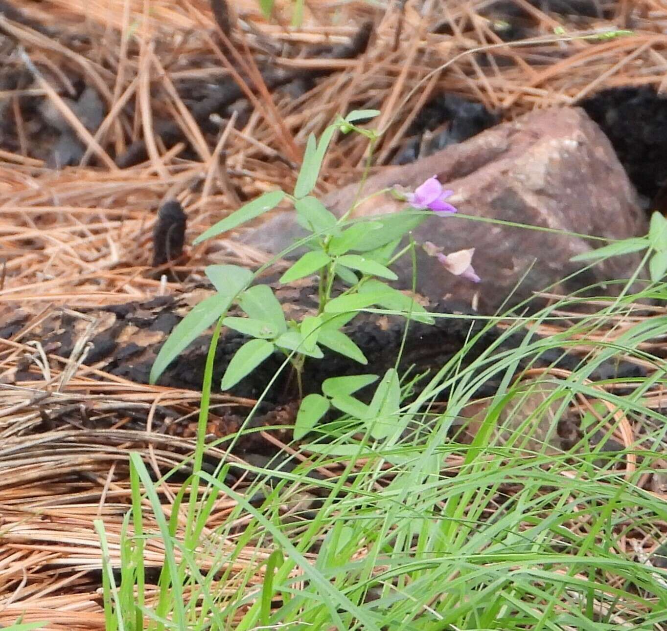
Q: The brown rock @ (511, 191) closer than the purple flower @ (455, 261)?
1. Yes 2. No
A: 2.
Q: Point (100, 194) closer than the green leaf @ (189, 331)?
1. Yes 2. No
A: 2.
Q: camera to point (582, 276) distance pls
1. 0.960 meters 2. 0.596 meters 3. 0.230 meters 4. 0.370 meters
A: 2.
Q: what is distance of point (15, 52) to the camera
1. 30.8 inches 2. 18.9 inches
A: 1.
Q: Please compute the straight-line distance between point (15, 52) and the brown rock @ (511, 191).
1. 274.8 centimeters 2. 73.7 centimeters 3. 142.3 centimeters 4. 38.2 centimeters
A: 4.
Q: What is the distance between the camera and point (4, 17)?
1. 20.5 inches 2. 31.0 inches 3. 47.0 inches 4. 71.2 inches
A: 2.
